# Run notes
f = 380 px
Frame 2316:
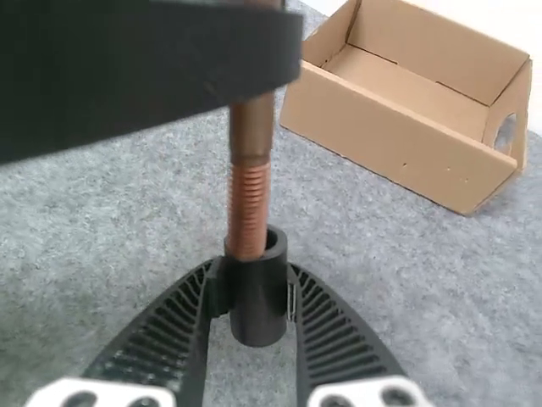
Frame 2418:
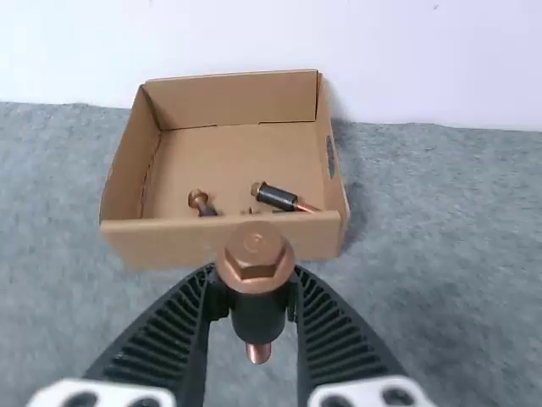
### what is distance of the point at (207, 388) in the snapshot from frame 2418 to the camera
281mm.

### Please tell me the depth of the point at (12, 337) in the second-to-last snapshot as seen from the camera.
210mm.

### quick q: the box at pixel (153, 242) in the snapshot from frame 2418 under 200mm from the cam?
Nope.

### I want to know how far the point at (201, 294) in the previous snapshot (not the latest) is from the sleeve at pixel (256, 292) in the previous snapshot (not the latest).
17mm.

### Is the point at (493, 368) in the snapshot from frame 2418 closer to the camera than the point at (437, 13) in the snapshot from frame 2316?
Yep.

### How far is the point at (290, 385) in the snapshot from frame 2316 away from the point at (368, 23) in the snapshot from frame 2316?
384mm.

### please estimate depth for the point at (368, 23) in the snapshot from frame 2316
432mm.

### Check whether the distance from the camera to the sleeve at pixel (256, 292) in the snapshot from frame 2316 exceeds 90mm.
Yep.

